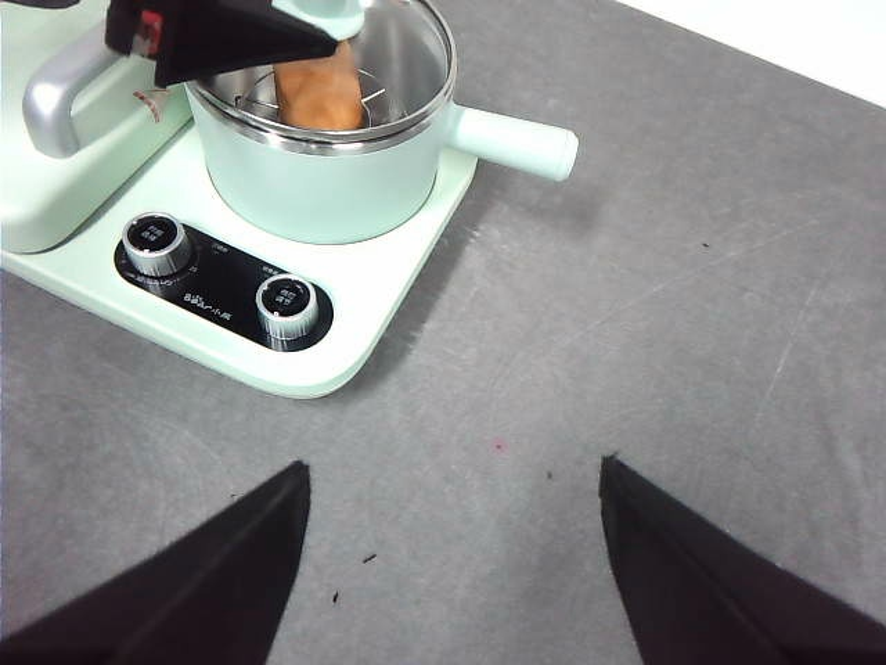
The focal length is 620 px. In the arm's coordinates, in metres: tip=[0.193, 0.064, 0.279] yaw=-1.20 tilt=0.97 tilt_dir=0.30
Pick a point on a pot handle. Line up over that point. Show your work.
Pot handle: at (530, 146)
Spot straight below the gripper: (402, 657)
Gap right in the image ≈ 0.060 m
Gap up in the image ≈ 0.264 m
Image right, in the arm's axes = (cos(yaw), sin(yaw)) = (cos(-1.20), sin(-1.20)) = (0.362, -0.932)
Image up, in the arm's axes = (-sin(yaw), cos(yaw)) = (0.932, 0.362)
Move = gap right × image right + gap up × image up = 0.060 × (0.362, -0.932) + 0.264 × (0.932, 0.362) = (0.268, 0.040) m
Goal = tip + move = (0.193, 0.064) + (0.268, 0.040) = (0.461, 0.104) m
Length of the move = √(0.268² + 0.040²) = 0.271 m
Lined up before the move (within 0.02 m)? 0.271 ≥ 0.02, so no
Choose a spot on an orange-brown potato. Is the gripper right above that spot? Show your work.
Orange-brown potato: at (319, 90)
Spot straight below the gripper: (402, 657)
Gap right in the image ≈ -0.068 m
Gap up in the image ≈ 0.270 m
Image right, in the arm's axes = (cos(yaw), sin(yaw)) = (cos(-1.20), sin(-1.20)) = (0.362, -0.932)
Image up, in the arm's axes = (-sin(yaw), cos(yaw)) = (0.932, 0.362)
Move = gap right × image right + gap up × image up = -0.068 × (0.362, -0.932) + 0.270 × (0.932, 0.362) = (0.227, 0.161) m
Goal = tip + move = (0.193, 0.064) + (0.227, 0.161) = (0.420, 0.225) m
Length of the move = √(0.227² + 0.161²) = 0.278 m
Lined up (within 0.02 m)? 0.278 ≥ 0.02, so no
